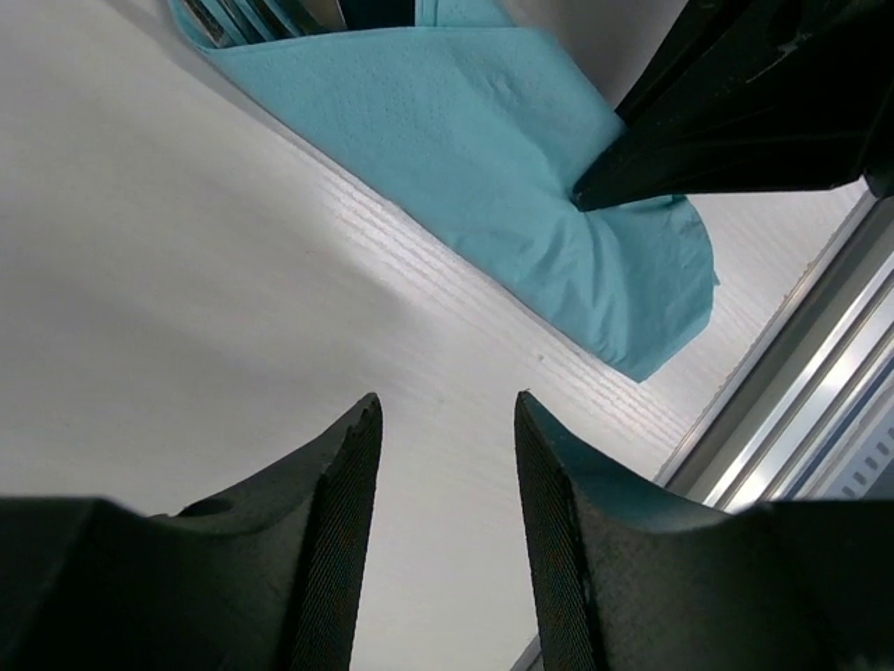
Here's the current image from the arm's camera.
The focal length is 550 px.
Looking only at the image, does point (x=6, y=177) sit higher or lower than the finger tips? higher
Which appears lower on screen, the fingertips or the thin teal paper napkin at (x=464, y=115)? the fingertips
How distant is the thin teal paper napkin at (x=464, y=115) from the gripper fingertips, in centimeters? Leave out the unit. 8.6
